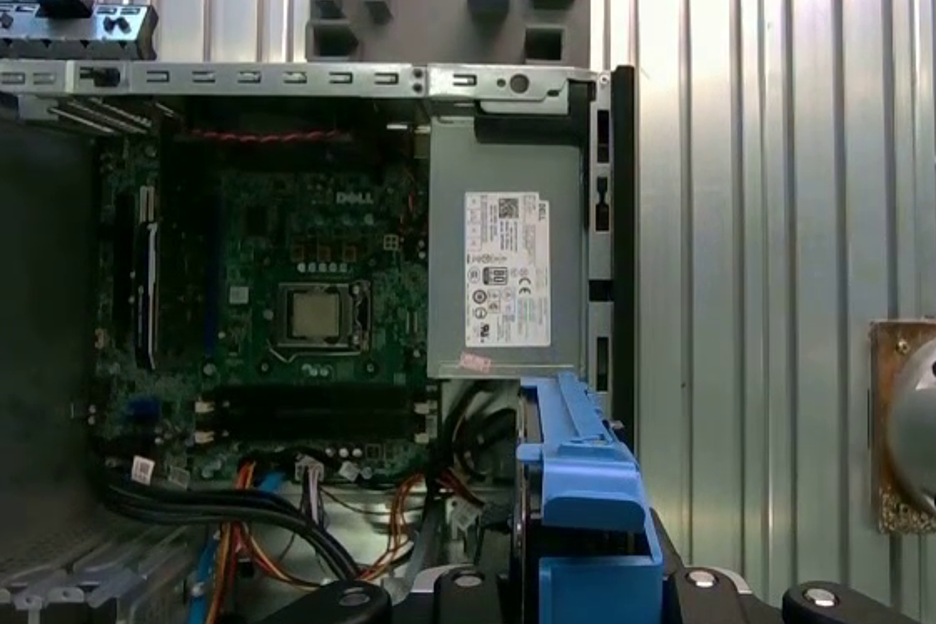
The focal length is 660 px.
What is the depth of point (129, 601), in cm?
34.0
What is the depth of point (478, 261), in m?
0.33
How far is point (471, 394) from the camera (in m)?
0.46
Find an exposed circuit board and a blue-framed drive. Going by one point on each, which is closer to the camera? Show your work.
Exposed circuit board: at (261, 314), depth ≈ 46.2 cm
Blue-framed drive: at (598, 601), depth ≈ 11.0 cm
Depths: 11.0 < 46.2
Closer to the camera: blue-framed drive
